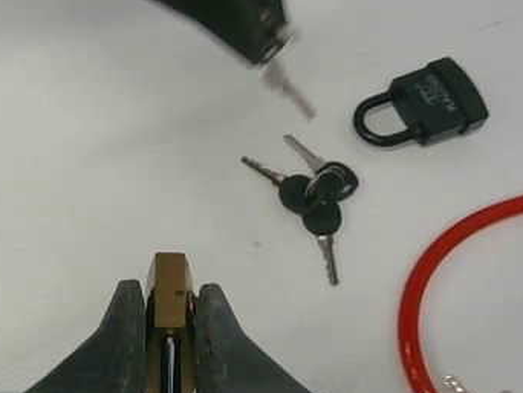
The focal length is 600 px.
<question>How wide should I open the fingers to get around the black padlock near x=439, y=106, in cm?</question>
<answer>Edge to edge, the black padlock near x=439, y=106 spans 5.3 cm.</answer>
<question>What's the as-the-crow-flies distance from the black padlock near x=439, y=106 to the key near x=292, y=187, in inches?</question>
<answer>The estimated distance from the key near x=292, y=187 to the black padlock near x=439, y=106 is 4.8 in.</answer>
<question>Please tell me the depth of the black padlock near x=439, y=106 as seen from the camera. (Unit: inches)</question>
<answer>Looking through the camera, the black padlock near x=439, y=106 is about 16.3 in away.</answer>
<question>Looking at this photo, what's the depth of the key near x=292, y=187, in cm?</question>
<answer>In camera coordinates, the key near x=292, y=187 has a depth of 40.2 cm.</answer>
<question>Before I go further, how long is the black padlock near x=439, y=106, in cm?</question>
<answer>From one end to the other, the black padlock near x=439, y=106 is roughly 8.7 cm.</answer>
